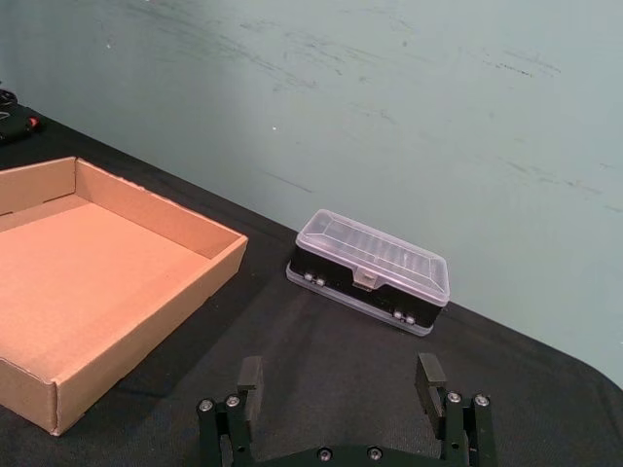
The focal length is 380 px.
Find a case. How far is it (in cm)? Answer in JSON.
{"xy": [371, 268], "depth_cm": 36.0}
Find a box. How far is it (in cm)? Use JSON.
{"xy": [146, 322], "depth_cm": 23.0}
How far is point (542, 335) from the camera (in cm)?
69.7
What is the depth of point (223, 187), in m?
0.82
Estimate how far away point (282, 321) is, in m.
0.33
